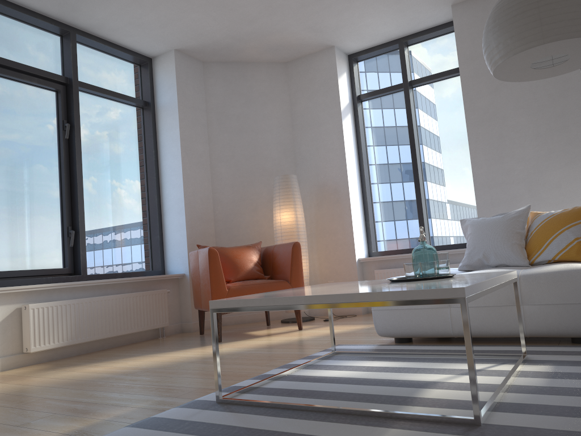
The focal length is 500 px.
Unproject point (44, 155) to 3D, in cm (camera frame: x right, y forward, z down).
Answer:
(-219, 448, -56)

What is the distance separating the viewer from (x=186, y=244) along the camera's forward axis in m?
5.20

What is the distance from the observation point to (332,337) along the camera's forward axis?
120 inches

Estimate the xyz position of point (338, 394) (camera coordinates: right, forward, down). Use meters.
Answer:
(0.20, 2.11, 0.74)

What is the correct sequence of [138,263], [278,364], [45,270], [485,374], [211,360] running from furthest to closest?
[138,263]
[45,270]
[211,360]
[278,364]
[485,374]

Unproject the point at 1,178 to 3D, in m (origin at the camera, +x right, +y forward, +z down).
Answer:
(-2.37, 4.13, -0.32)

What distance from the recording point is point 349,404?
1948 mm

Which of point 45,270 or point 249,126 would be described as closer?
point 45,270

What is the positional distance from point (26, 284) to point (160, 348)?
1.20 metres

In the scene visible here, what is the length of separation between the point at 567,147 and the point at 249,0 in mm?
3105

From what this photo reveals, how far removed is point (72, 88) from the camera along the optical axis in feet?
15.4

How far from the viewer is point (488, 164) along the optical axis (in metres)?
4.74

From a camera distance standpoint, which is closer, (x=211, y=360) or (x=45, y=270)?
(x=211, y=360)

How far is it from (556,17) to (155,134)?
13.7 ft

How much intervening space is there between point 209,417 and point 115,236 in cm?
345

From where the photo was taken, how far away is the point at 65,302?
13.2 feet

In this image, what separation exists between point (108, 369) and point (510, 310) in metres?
2.54

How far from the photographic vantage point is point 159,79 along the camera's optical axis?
5507 millimetres

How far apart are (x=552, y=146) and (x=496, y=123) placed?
53cm

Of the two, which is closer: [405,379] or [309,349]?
[405,379]

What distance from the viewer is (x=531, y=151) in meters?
4.55

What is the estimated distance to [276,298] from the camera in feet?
6.59

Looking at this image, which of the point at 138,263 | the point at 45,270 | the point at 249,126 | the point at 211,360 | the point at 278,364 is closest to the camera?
the point at 278,364
